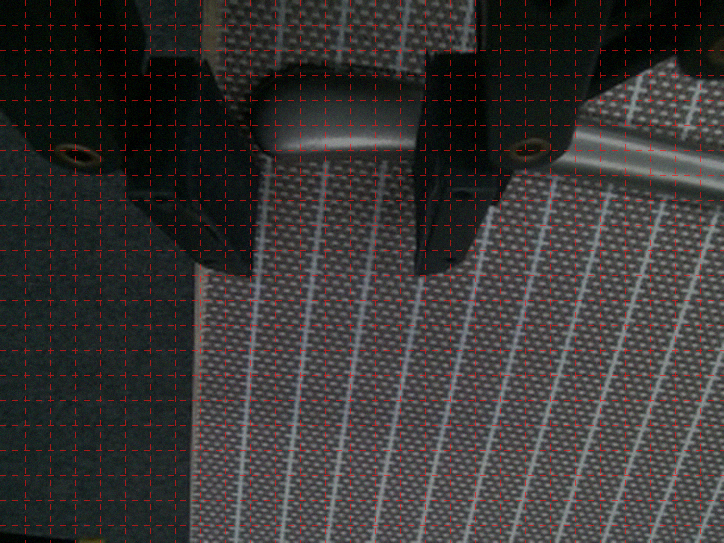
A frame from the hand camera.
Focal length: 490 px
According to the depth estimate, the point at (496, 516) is 0.134 m from the camera.
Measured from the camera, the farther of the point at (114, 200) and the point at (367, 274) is the point at (114, 200).
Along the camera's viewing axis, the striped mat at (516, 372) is 0.122 m out.
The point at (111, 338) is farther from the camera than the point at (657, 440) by 0.715 m.
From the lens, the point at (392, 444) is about 0.130 m away.
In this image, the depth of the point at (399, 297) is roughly 0.118 m.
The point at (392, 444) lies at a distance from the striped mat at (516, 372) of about 0.038 m.
